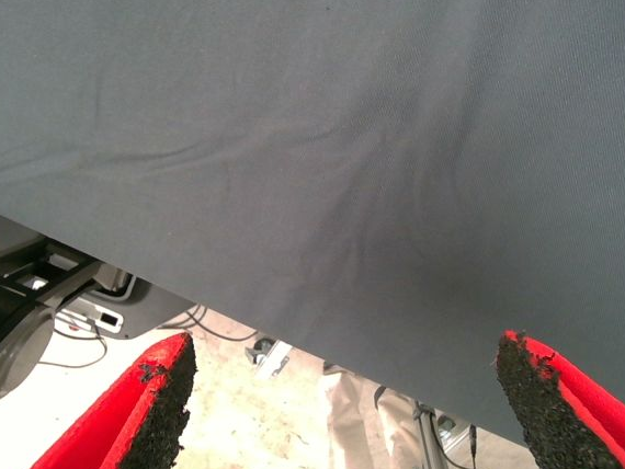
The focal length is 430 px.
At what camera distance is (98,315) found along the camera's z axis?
3.236ft

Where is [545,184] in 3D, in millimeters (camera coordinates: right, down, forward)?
(127, -27, 230)

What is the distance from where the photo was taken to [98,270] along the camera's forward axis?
770mm

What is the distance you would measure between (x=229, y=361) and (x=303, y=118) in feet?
4.596

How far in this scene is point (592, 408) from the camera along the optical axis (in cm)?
7.0

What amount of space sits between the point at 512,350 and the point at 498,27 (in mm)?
171

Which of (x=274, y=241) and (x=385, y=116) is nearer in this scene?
(x=385, y=116)

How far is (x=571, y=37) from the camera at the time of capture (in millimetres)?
201

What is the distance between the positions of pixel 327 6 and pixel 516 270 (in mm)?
180

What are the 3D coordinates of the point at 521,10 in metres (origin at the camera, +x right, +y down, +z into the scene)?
(0.097, -0.104, 0.197)

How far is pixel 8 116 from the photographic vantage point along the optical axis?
0.227m

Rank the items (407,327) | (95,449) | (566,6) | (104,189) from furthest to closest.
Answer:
(407,327), (104,189), (566,6), (95,449)

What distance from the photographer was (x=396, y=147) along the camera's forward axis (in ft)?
0.742

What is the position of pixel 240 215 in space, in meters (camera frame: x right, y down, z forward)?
(-0.042, -0.011, 0.247)

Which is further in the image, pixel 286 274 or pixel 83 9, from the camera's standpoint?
pixel 286 274

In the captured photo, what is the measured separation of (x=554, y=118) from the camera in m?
0.216

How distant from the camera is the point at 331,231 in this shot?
0.815 ft

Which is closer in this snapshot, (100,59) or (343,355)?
(100,59)

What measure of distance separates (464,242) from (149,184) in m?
0.184

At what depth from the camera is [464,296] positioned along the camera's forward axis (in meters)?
0.261

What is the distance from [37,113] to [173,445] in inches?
8.49

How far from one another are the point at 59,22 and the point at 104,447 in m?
0.218

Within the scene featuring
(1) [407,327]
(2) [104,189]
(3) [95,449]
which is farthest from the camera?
(1) [407,327]
